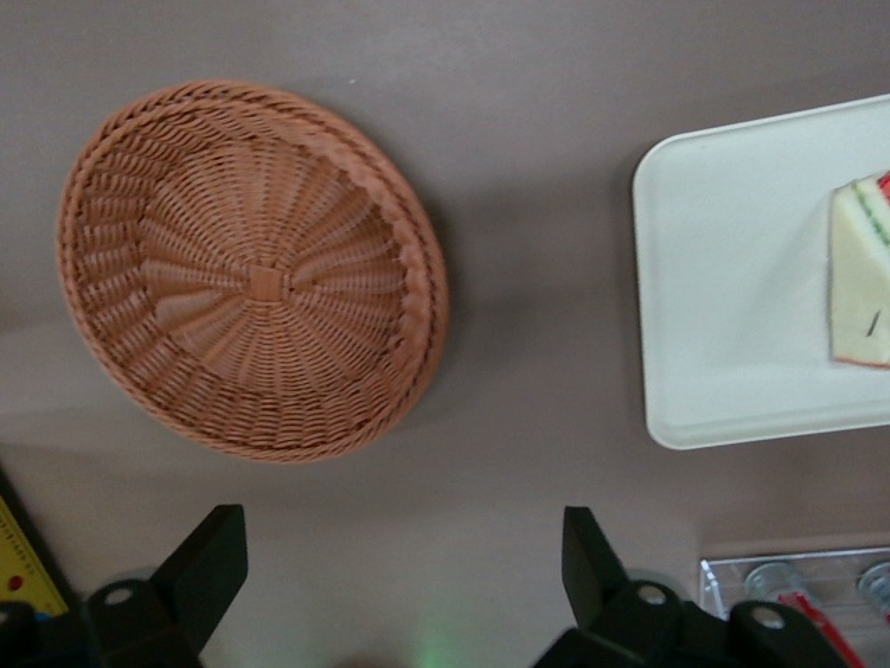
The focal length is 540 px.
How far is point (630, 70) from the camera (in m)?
0.37
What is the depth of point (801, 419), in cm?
46.6
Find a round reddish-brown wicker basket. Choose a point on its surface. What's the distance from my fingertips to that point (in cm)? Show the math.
Where the fingertips would meet: pixel (408, 514), depth ≈ 16.3 cm
Round reddish-brown wicker basket: pixel (252, 263), depth ≈ 42.9 cm
Ahead = object depth - fingertip depth = 42.9 - 16.3 = 26.6 cm
Right of the fingertips ≈ -14.4 cm
Down from the fingertips ≈ -11.4 cm
Distance = √(ahead² + right² + down²) = √(26.6² + (-14.4)² + (-11.4)²) = 32.3 cm
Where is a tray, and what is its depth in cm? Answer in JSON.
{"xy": [730, 201], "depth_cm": 39.8}
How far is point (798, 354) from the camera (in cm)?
44.3
